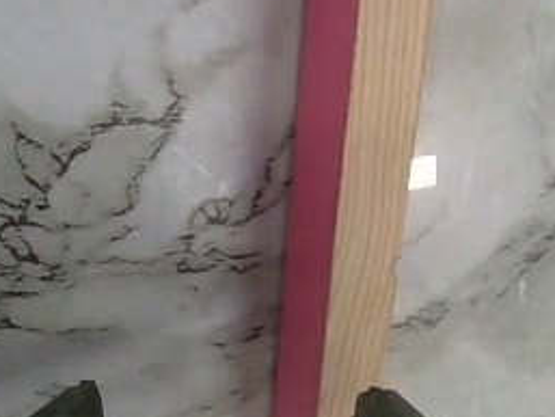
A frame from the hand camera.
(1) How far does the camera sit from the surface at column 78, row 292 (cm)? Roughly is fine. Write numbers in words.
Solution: Sixteen centimetres.
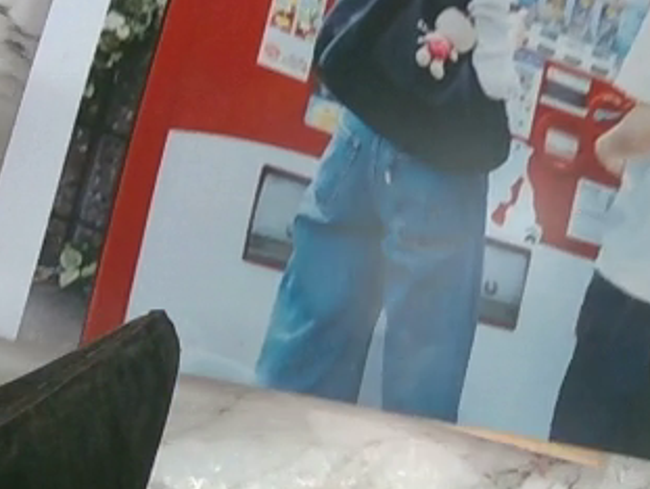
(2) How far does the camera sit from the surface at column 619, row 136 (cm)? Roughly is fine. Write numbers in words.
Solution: Thirty-one centimetres.
